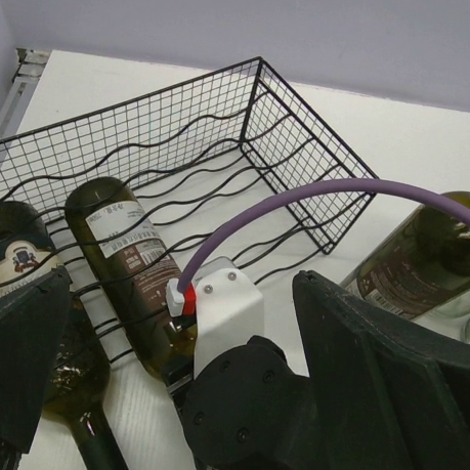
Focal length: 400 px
After the gripper moves 11 inches in its pointing direction, are the fingertips short of the point level with the dark wine bottle at [102, 208]? True or false? -> False.
Which is it in the photo: is the rack at [212, 142] to the left or to the right of the dark wine bottle at [102, 208]? -> Right.
Does a 22 inches forward stroke of the gripper leave the fingertips short of the rack at [212, 142]? True or false? -> False.
